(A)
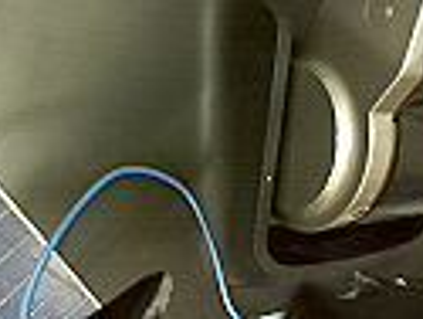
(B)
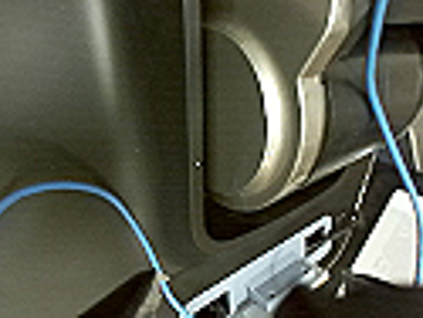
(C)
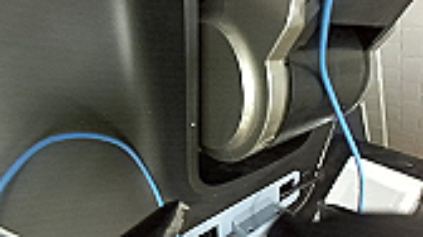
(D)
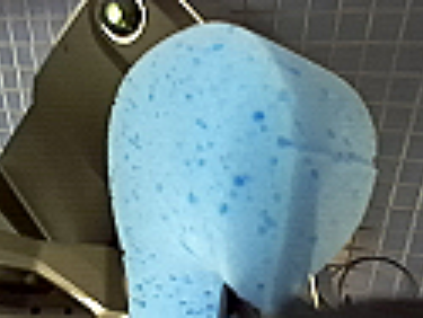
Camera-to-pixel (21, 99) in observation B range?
147 mm.
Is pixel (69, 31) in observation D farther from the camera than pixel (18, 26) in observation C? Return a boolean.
True
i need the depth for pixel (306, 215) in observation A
191 mm.
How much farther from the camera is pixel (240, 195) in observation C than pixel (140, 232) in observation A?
80 mm.
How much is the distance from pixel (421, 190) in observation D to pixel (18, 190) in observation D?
761 mm.
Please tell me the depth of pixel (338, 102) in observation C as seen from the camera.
197 mm.
